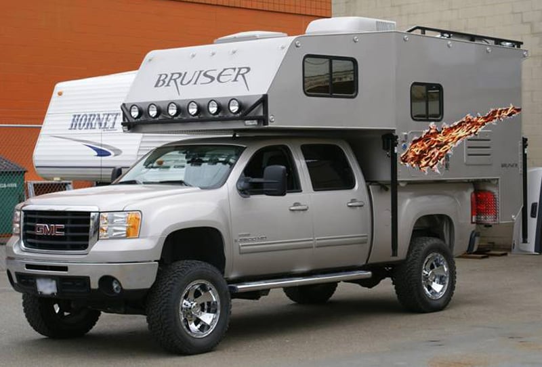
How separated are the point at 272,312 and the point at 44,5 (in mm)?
12984

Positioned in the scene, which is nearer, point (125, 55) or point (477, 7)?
point (477, 7)

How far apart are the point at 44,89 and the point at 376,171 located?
1300 centimetres

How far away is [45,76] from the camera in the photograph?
22.5m

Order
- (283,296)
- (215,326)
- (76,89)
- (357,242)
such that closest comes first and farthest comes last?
1. (215,326)
2. (357,242)
3. (283,296)
4. (76,89)

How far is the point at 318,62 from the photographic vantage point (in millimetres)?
10336

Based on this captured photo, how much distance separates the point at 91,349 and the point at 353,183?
10.9ft

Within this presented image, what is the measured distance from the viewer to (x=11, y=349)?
9.55 m

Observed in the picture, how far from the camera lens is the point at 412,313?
37.7 feet

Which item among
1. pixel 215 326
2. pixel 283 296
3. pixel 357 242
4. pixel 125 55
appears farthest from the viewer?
pixel 125 55

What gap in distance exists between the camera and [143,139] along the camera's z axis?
1733cm

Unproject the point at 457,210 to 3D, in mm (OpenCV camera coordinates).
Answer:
(2224, 327, 12070)

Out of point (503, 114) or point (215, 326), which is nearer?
point (215, 326)

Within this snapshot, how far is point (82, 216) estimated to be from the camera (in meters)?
9.00

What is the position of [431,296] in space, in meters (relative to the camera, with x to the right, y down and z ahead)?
(1.83, 1.29, 11.52)

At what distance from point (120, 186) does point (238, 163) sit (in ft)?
3.94

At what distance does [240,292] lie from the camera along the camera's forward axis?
9.70 m

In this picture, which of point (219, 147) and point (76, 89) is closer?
point (219, 147)

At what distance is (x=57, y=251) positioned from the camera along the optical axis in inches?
358

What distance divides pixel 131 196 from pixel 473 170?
15.5 feet

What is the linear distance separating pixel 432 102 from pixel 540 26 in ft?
27.5

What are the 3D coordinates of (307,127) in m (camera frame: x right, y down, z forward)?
(0.37, -0.56, 10.19)

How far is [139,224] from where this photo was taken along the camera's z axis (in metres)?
8.86
